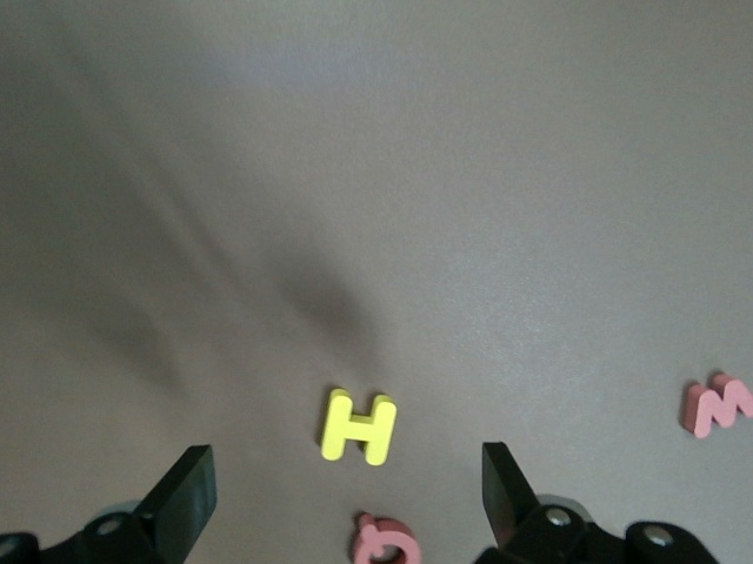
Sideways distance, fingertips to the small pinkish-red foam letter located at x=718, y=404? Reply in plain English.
I need to move sideways to line up with the small pinkish-red foam letter located at x=718, y=404, and the move is 18.4 centimetres right.
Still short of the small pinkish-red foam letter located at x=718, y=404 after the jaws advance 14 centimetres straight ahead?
No.
